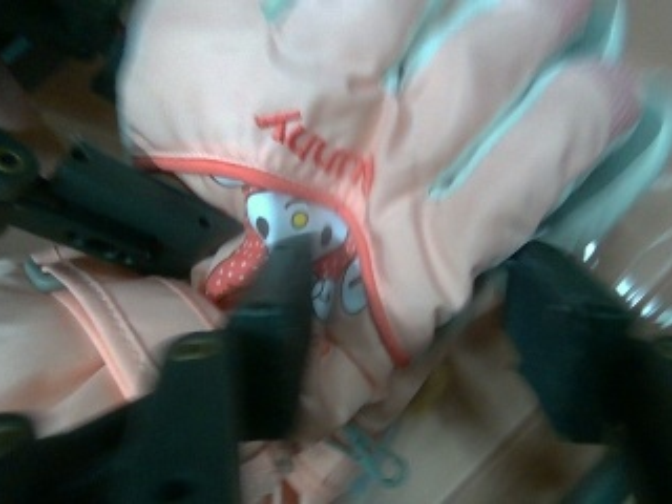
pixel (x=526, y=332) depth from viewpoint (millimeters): 90
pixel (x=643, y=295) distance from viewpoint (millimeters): 150
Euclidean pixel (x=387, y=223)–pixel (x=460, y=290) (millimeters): 22
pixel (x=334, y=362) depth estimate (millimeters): 101
